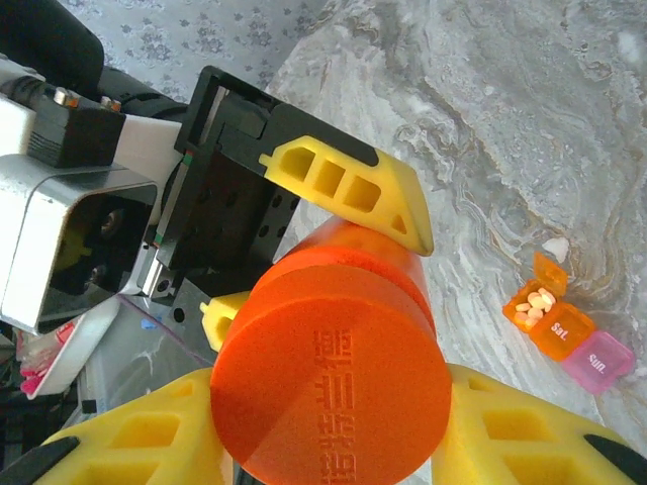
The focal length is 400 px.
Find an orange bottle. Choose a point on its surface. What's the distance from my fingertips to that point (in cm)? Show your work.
Where the fingertips would meet: at (329, 392), depth ≈ 9.3 cm
Orange bottle: at (331, 381), depth ≈ 7.6 cm
Forward = object depth - fingertip depth = 7.6 - 9.3 = -1.7 cm
Right of the fingertips ≈ 0.0 cm
Down from the fingertips ≈ -0.9 cm
Total distance = √(forward² + right² + down²) = √((-1.7)² + 0.0² + (-0.9)²) = 1.9 cm
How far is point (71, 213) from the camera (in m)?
0.094
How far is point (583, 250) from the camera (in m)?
0.315
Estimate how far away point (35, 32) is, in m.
0.144
